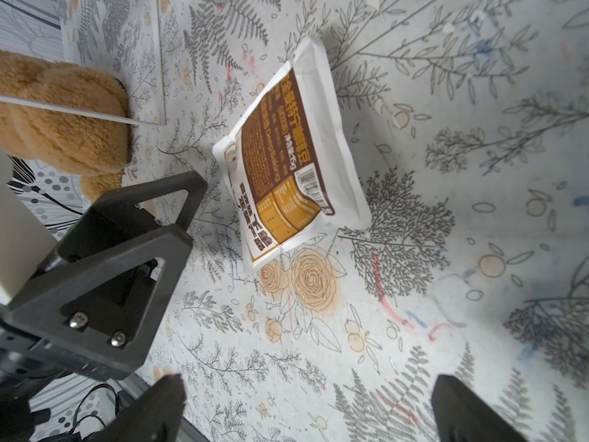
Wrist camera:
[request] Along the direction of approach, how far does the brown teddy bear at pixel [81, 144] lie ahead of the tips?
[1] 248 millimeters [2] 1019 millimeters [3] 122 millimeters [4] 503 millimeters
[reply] [1] 248 millimeters
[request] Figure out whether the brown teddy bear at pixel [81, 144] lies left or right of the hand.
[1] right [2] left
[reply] [2] left
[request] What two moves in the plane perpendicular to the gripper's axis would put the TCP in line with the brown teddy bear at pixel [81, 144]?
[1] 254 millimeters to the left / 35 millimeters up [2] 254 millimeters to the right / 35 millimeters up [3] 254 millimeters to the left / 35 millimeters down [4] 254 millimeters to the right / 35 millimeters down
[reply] [1] 254 millimeters to the left / 35 millimeters up
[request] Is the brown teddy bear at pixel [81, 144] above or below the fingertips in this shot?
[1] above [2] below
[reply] [1] above
